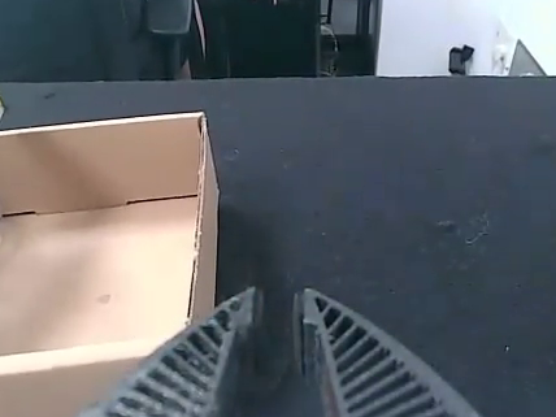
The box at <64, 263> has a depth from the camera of 325 mm.
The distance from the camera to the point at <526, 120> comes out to 387 mm.
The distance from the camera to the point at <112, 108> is 435 mm.
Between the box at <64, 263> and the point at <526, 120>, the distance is 301 mm.
